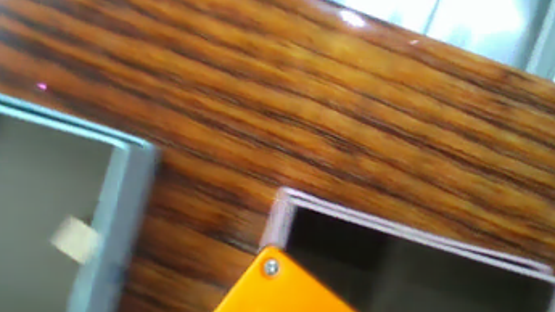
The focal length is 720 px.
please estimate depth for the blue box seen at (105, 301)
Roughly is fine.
422 mm from the camera.
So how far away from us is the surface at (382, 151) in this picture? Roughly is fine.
Roughly 435 mm.
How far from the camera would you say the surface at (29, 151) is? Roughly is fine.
Close to 438 mm.
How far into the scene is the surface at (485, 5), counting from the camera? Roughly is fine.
438 mm.
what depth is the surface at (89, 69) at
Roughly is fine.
444 mm or so.
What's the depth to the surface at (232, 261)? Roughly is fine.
Roughly 437 mm from the viewpoint.
